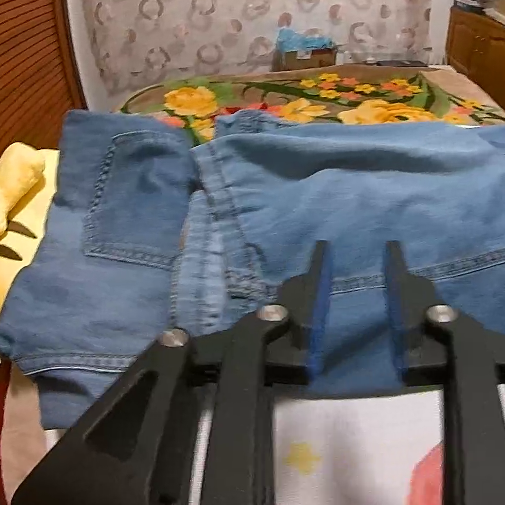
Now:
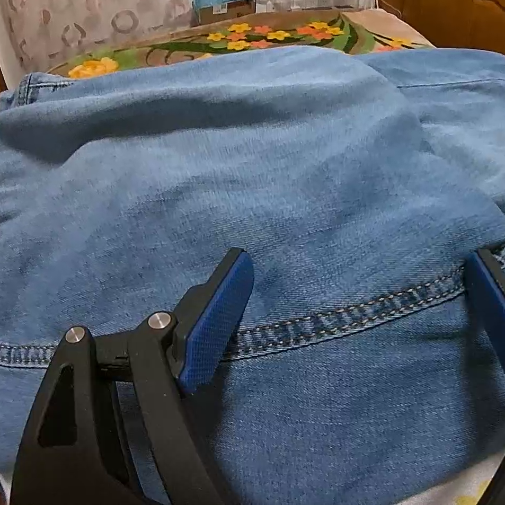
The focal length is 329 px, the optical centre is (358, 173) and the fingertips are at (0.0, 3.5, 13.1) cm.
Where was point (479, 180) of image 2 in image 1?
out of view
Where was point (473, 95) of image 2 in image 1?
out of view
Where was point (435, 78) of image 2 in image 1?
out of view
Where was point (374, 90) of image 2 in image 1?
[493, 157]
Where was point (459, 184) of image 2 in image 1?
out of view
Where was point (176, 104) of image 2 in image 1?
[387, 155]
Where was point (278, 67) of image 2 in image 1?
[435, 138]
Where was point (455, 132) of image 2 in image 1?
out of view
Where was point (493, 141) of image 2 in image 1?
out of view
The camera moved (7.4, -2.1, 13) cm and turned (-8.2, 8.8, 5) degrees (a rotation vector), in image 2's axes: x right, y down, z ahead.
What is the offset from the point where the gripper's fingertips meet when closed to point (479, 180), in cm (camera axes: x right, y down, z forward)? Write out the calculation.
Match in image 1: out of view, so can't triangulate
Depth ~ 16.6 cm
Right of the camera ~ 6.4 cm
Down from the camera ~ 0.4 cm
From the fingertips = (right, down, depth) - fingertips = (6.4, 0.4, 16.6) - (0.0, 3.5, 13.1) = (6.4, -3.1, 3.5) cm
Between the fingers? no
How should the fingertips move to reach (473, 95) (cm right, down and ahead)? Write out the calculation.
Match in image 1: out of view, so can't triangulate
Depth ~ 25.0 cm
Right of the camera ~ 9.3 cm
Down from the camera ~ -6.3 cm
From the fingertips = (right, down, depth) - fingertips = (9.3, -6.3, 25.0) - (0.0, 3.5, 13.1) = (9.3, -9.8, 11.9) cm
Between the fingers? no
